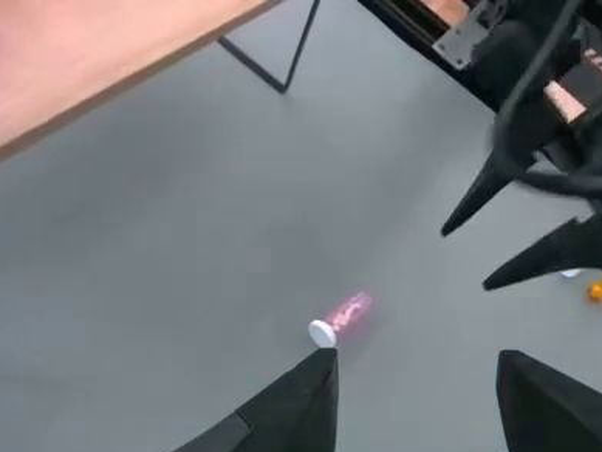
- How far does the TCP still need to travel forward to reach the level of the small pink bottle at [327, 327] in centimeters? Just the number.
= 29.2
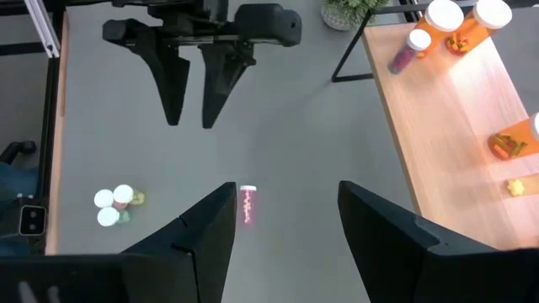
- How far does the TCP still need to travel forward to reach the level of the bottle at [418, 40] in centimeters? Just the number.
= 26.6
